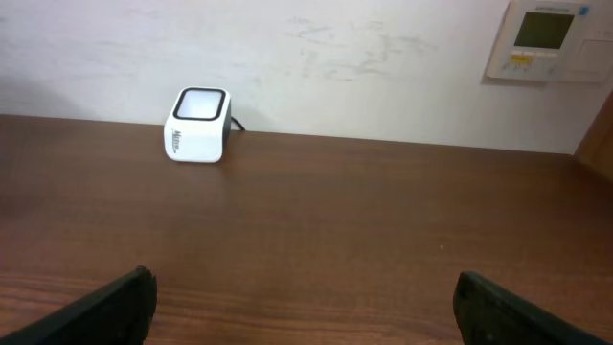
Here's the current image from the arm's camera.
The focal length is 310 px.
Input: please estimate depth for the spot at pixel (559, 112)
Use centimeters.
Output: Roughly 60.5 centimeters from the viewpoint.
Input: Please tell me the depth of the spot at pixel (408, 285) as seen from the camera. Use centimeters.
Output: Roughly 31.2 centimeters.
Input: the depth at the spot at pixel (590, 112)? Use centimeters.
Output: Maybe 60.4 centimeters.
